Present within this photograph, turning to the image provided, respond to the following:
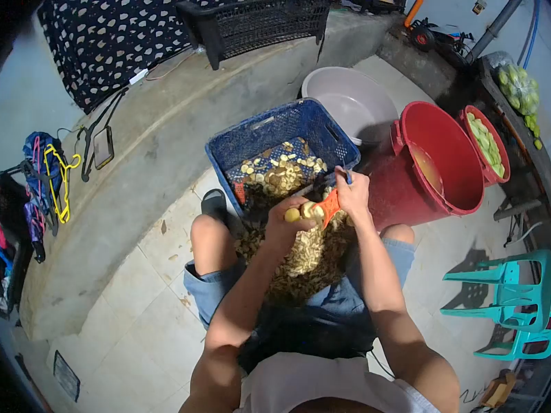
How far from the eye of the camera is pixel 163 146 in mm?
646

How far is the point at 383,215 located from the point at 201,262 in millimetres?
718

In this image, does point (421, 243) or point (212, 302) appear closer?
point (212, 302)

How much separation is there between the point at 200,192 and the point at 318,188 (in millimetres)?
535

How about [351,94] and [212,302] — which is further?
[351,94]

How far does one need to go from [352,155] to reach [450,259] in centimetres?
96.9

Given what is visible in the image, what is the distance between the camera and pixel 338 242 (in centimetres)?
91.2

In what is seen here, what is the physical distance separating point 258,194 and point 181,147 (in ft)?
1.36

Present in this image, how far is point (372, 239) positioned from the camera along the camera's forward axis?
0.40 metres

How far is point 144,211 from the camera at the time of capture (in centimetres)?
76.4

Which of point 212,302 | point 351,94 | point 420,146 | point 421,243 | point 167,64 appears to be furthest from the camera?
point 351,94

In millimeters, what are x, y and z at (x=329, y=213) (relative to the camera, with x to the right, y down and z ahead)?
(113, 14, 431)

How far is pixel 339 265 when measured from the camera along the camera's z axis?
0.92 metres

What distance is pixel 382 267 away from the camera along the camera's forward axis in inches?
14.92

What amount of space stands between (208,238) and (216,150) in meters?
0.47

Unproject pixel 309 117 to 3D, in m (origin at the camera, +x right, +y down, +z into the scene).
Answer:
(0.152, -0.411, 0.901)

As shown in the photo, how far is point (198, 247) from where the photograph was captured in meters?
0.43

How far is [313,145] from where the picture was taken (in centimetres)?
102.8

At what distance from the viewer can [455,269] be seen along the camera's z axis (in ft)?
3.26

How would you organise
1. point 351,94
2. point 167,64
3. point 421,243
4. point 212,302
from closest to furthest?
point 212,302 → point 167,64 → point 421,243 → point 351,94

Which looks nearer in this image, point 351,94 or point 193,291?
point 193,291

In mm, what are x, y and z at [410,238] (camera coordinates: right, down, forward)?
(338, 82, 451)

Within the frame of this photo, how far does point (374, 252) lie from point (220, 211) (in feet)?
2.31
